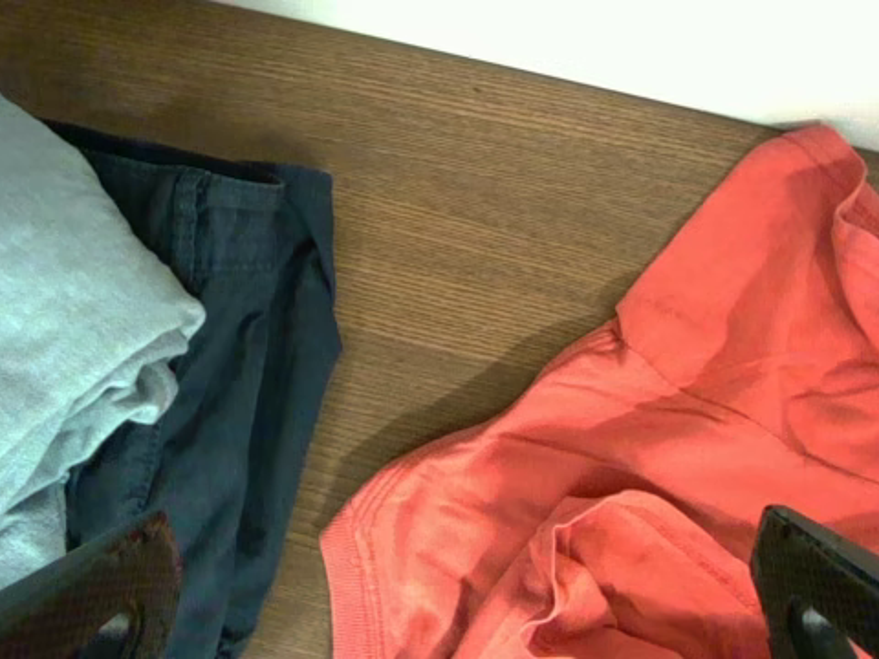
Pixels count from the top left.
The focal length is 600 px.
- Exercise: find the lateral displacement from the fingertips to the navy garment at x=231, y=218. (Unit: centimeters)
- 9.6 cm to the left
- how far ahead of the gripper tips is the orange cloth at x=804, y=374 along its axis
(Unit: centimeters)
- Around 17.7 cm
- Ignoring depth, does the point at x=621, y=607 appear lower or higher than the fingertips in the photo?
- Lower
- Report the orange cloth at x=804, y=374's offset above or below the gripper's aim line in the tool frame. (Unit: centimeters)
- 7.2 cm down
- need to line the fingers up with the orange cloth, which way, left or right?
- Right
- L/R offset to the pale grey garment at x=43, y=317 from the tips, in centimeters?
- 14.1 cm to the left
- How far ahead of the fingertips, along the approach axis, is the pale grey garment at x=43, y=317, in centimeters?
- Around 10.6 cm
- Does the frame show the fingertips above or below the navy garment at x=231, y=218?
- Below
